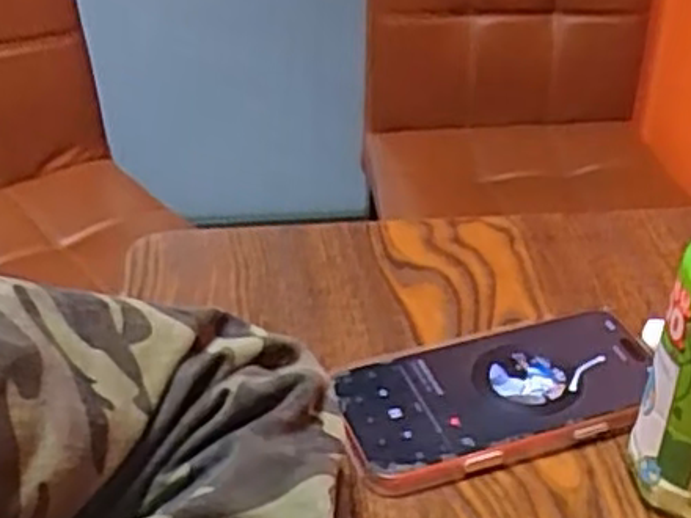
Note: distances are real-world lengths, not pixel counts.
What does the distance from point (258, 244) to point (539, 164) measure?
83.1 cm

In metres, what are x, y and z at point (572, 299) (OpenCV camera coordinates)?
(0.131, 0.023, 0.545)

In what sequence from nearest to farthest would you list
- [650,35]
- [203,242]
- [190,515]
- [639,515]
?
[190,515] < [639,515] < [203,242] < [650,35]

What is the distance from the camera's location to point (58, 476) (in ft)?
1.041

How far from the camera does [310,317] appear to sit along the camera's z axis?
530mm

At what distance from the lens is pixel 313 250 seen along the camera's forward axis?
1.923 feet

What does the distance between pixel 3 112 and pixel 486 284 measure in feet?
2.687

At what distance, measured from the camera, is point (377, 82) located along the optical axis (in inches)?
60.21

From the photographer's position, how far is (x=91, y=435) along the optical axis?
0.326 meters

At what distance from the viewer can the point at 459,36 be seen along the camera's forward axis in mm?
1403

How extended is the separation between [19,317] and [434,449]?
0.183 metres

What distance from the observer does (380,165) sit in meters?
1.445

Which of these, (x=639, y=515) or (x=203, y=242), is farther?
(x=203, y=242)

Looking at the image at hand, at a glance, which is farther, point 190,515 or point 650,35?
point 650,35

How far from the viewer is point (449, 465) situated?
416 mm

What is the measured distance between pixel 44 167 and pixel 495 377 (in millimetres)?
915

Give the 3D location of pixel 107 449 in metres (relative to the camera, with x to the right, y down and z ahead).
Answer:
(-0.079, 0.065, 0.333)

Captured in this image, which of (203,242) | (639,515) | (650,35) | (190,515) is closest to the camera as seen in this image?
(190,515)

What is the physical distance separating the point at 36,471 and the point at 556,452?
0.233 m

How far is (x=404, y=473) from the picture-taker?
41.6cm

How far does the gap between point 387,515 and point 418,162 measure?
1.036m

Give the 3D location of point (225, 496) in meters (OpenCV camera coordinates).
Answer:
(-0.041, 0.081, 0.328)
